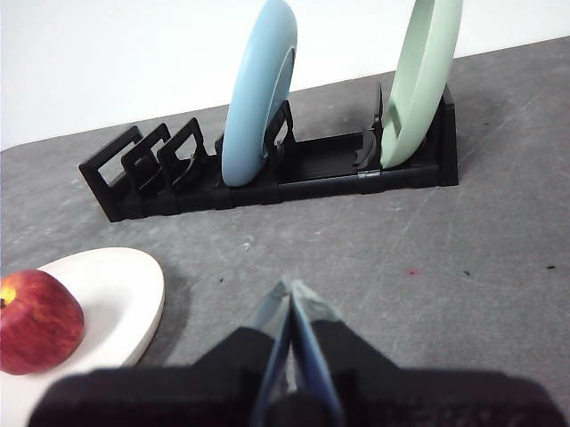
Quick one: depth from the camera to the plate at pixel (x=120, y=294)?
About 35.9 cm

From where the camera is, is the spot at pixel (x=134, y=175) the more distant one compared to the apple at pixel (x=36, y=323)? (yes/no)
Yes

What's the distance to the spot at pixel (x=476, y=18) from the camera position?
About 66.1 cm

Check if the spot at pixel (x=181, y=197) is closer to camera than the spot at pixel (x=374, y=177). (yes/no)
No

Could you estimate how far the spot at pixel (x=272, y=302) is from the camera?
About 11.0 cm

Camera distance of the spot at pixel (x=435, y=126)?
About 38.4 cm

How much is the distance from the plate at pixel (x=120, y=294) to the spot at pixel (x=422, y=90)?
About 31.3 cm

